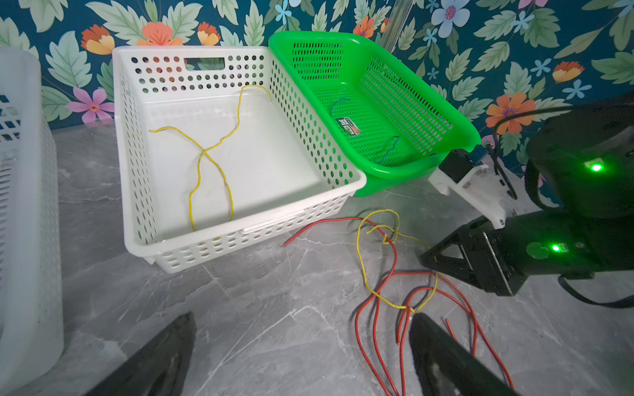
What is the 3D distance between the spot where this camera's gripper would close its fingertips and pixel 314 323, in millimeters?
175

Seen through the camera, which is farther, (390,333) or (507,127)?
(507,127)

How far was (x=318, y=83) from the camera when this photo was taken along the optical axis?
542 mm

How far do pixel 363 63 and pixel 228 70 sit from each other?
1.039ft

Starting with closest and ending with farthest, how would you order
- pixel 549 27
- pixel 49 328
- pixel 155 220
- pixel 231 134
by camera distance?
1. pixel 49 328
2. pixel 155 220
3. pixel 231 134
4. pixel 549 27

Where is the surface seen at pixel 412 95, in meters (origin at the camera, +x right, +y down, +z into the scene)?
(0.217, -0.198, 0.451)

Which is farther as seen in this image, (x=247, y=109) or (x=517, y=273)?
(x=247, y=109)

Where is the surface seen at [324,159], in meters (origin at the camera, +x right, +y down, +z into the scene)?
(0.028, -0.059, 0.354)

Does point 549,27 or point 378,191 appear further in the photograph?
point 549,27

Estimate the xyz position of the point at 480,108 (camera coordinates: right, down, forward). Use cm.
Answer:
(44.7, -21.8, 56.8)

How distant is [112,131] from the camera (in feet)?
1.119

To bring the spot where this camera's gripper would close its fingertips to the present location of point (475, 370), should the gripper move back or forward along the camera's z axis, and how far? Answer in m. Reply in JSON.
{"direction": "back", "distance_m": 0.032}

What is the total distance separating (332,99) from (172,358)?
0.537 metres

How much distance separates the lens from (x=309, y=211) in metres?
0.280

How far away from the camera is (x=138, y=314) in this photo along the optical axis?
222 mm

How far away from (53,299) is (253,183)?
0.230m

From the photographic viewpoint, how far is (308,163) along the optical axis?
0.385 meters

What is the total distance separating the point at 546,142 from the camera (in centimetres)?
17.0

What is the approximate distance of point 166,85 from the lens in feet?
1.267

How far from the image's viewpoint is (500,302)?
314 mm

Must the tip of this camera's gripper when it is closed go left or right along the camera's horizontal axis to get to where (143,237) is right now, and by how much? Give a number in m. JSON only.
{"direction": "left", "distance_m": 0.154}

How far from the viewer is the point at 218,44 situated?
1.350 ft

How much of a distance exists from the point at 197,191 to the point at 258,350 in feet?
0.679

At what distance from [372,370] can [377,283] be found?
91 millimetres

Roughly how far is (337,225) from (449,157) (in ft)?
0.538

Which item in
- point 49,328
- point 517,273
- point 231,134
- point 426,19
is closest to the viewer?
point 49,328

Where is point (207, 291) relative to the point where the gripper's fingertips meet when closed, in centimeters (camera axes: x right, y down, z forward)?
(-11.1, 4.6, 15.2)
